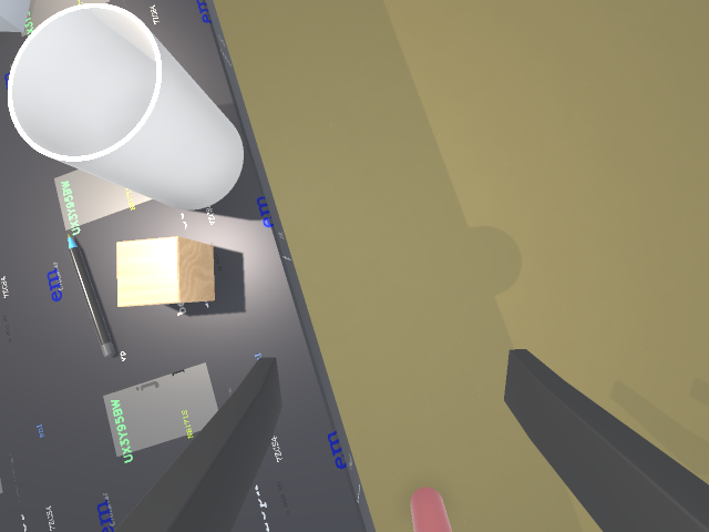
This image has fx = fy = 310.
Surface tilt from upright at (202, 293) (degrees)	0 deg
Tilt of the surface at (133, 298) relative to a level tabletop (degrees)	1 deg
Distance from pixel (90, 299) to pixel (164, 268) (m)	0.099 m
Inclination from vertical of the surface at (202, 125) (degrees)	0 deg
